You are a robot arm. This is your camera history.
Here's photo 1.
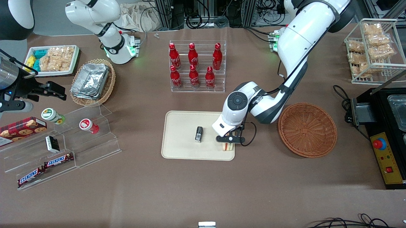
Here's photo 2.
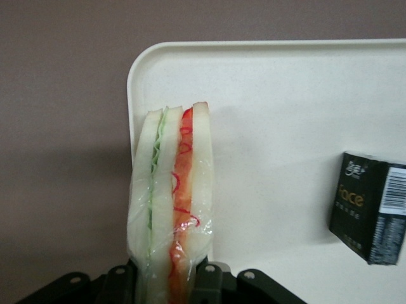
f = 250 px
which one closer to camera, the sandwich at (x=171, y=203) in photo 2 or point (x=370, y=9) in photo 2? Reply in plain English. the sandwich at (x=171, y=203) in photo 2
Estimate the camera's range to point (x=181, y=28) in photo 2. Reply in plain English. Roughly 7.7 inches from the viewpoint.
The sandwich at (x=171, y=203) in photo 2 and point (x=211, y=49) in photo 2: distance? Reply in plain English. My estimate is 5.2 inches.
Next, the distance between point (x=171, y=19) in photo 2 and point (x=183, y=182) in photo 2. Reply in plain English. Roughly 5.6 inches in a straight line.
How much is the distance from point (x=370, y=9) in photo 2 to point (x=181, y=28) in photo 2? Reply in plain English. Close to 6.0 inches.
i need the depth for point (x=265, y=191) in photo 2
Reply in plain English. It's about 8.5 inches away.
